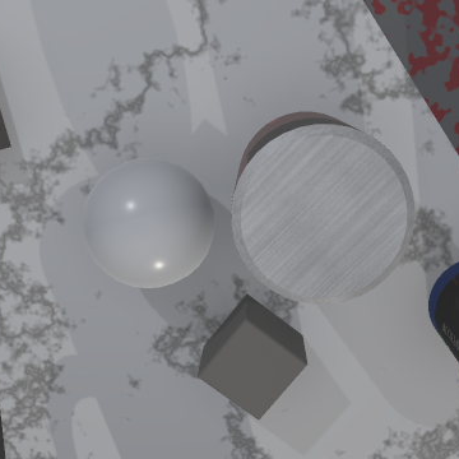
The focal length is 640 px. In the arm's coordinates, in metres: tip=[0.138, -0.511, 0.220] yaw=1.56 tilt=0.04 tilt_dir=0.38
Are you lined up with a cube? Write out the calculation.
Cube: pixel (253, 357)
Going straight down, the gripper lands at: (290, 210)
Offset right in the image ~ -0.018 m
Offset up in the image ~ -0.093 m
Image right, in the arm's axes = (cos(yaw), sin(yaw)) = (cos(1.56), sin(1.56)) = (0.011, 1.000)
Image up, in the arm's axes = (-sin(yaw), cos(yaw)) = (-1.000, 0.011)
Move = offset right * image right + offset up * image up = -0.018 * (0.011, 1.000) + (-0.093) * (-1.000, 0.011) = (0.093, -0.019) m
Goal = tip + move = (0.138, -0.511) + (0.093, -0.019) = (0.231, -0.530) m
Distance to move = sqrt(0.093**2 + (-0.019)**2) = 0.095 m
Lined up (within 0.02 m)? 0.095 >= 0.02, so no
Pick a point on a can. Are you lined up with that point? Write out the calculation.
Can: pixel (320, 209)
Going straight down, the gripper lands at: (290, 210)
Offset right in the image ~ 0.011 m
Offset up in the image ~ -0.001 m
Image right, in the arm's axes = (cos(yaw), sin(yaw)) = (cos(1.56), sin(1.56)) = (0.011, 1.000)
Image up, in the arm's axes = (-sin(yaw), cos(yaw)) = (-1.000, 0.011)
Move = offset right * image right + offset up * image up = 0.011 * (0.011, 1.000) + (-0.001) * (-1.000, 0.011) = (0.001, 0.011) m
Goal = tip + move = (0.138, -0.511) + (0.001, 0.011) = (0.139, -0.500) m
Distance to move = sqrt(0.001**2 + 0.011**2) = 0.011 m
Lined up (within 0.02 m)? 0.011 < 0.02, so yes
